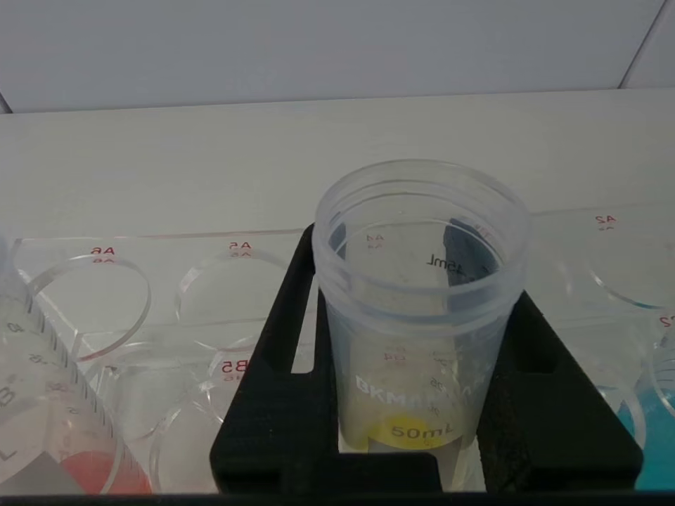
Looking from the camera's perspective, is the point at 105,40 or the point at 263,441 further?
the point at 105,40

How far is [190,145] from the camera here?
12.02 inches

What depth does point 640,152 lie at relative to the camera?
0.956ft

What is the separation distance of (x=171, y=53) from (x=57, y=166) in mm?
104

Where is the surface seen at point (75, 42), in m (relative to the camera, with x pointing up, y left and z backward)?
(0.136, 0.169, -0.297)

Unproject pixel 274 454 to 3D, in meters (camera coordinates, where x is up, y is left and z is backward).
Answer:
(-0.029, 0.009, -0.067)

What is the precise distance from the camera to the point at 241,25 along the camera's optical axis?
0.293m

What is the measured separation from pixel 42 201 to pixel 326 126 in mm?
183

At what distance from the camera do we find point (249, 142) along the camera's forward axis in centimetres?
30.6

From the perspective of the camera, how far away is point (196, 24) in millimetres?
292

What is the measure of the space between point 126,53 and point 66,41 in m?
0.036

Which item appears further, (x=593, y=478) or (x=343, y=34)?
(x=343, y=34)

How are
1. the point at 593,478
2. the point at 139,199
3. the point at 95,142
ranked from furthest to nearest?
the point at 95,142, the point at 139,199, the point at 593,478

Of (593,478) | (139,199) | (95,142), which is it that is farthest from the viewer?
(95,142)

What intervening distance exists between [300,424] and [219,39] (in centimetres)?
29.1

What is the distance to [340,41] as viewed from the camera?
11.95 inches

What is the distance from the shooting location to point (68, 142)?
310mm

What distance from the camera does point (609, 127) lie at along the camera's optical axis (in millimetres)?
307

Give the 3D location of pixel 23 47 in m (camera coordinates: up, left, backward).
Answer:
(0.133, 0.202, -0.298)

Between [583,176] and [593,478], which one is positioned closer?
[593,478]

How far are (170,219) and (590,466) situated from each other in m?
0.249

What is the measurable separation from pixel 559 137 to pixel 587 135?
0.066 feet

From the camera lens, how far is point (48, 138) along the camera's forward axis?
0.312m
